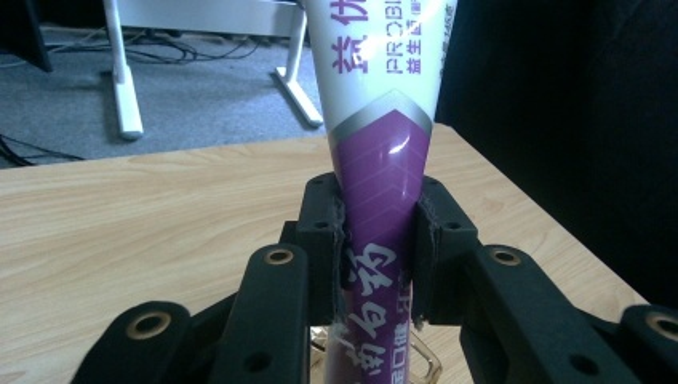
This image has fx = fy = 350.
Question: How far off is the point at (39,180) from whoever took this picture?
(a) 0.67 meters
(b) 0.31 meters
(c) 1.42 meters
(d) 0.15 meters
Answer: b

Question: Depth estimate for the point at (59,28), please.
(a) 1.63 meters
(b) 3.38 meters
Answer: a

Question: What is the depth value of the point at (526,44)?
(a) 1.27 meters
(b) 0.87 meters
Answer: a

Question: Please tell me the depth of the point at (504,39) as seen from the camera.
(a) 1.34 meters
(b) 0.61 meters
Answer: a

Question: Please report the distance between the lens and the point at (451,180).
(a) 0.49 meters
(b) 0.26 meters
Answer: a

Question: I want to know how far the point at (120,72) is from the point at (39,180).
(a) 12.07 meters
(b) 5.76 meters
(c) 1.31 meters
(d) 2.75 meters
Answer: c

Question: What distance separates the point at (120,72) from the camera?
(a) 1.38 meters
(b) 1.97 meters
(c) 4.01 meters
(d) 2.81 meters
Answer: a

